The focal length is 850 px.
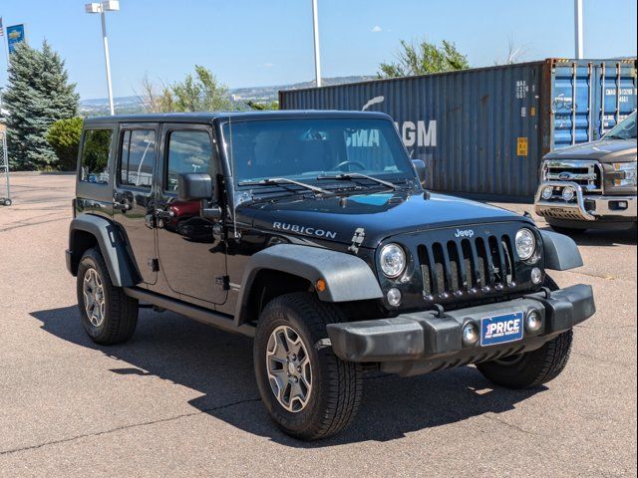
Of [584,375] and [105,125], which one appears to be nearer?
[584,375]

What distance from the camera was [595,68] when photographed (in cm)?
1620

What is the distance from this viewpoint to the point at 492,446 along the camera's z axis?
4.50 metres

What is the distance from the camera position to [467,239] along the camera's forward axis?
464 cm

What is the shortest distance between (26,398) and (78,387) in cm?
35

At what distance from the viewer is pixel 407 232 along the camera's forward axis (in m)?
4.48

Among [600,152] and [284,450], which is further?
[600,152]

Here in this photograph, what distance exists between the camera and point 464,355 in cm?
443

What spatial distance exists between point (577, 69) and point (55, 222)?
10.5m

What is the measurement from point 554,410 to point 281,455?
168cm

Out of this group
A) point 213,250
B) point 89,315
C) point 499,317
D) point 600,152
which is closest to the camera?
point 499,317

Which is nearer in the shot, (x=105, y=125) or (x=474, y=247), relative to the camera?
(x=474, y=247)

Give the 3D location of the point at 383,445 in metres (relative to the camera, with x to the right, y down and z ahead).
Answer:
(0.34, 1.11, 4.58)

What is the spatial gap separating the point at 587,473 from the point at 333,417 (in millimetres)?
1272

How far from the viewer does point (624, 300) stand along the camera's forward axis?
796cm

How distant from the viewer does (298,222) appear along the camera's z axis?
4852 mm

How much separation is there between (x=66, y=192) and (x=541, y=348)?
22.5 meters

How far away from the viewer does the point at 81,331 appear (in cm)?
752

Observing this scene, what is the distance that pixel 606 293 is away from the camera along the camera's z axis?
8328mm

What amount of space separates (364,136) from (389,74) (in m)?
36.9

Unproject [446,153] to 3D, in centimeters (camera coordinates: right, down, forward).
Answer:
(289, -194, 1945)

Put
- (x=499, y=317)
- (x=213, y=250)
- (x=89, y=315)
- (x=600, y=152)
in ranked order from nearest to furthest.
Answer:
1. (x=499, y=317)
2. (x=213, y=250)
3. (x=89, y=315)
4. (x=600, y=152)

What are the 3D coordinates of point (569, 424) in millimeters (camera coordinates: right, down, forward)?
(1402, 1040, 4781)
